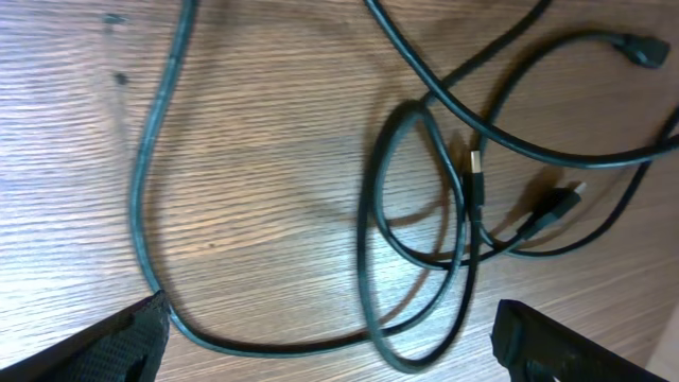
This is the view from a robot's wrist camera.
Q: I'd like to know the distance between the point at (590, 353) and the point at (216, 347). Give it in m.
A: roughly 0.182 m
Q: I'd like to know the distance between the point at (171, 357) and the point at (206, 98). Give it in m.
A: roughly 0.142 m
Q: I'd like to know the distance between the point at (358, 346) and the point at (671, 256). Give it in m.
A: roughly 0.325 m
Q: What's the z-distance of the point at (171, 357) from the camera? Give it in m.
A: I'd estimate 0.187 m.
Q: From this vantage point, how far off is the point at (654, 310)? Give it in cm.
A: Looks like 36.2 cm.
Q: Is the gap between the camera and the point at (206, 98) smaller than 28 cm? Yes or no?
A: yes
